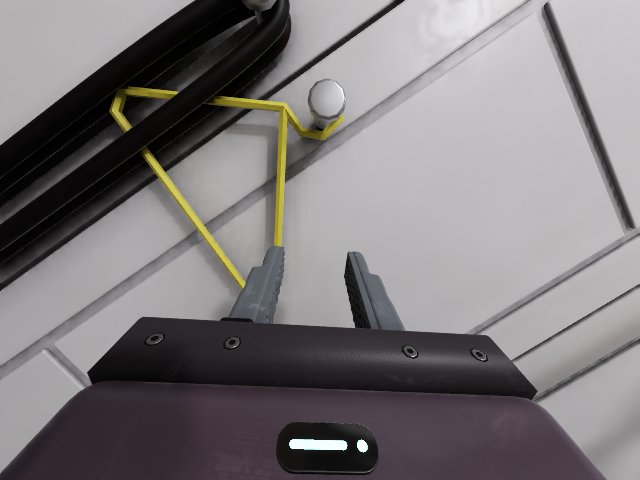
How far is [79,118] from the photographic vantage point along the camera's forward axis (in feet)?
0.67

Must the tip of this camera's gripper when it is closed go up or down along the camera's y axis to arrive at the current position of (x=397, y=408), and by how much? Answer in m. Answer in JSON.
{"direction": "down", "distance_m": 0.022}

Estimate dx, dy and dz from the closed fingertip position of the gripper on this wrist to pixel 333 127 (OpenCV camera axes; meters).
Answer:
(0.015, -0.116, 0.050)

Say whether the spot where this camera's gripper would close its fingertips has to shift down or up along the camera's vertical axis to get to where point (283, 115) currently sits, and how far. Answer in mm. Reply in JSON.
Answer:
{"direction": "up", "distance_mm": 124}

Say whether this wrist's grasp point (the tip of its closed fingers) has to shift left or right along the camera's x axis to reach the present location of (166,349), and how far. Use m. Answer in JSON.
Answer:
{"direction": "left", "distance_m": 0.037}

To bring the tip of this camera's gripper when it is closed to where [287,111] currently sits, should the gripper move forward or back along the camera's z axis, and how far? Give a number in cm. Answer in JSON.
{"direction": "forward", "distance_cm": 4.4}

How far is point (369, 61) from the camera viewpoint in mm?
225

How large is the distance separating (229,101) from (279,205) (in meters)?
0.10

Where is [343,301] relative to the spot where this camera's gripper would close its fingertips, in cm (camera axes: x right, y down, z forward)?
(3.0, 5.4, 10.4)

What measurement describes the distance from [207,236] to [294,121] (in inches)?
5.21

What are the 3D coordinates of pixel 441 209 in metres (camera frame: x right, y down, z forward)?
(0.130, -0.033, 0.254)

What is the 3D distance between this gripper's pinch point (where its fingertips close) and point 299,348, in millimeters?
98

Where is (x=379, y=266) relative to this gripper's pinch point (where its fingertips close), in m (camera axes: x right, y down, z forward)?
(0.069, 0.014, 0.099)

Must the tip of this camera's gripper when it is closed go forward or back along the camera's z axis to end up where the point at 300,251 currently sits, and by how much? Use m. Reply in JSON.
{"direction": "forward", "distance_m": 0.091}

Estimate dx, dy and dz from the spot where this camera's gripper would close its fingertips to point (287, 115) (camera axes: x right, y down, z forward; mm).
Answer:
(-25, -124, 46)

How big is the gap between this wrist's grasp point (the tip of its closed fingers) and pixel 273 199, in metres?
0.11

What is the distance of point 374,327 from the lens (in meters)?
0.10

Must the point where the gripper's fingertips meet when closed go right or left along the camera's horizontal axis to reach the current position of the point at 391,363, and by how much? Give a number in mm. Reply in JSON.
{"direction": "right", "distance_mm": 23}

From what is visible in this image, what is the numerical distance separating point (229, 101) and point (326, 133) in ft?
0.28

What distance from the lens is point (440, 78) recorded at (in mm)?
231
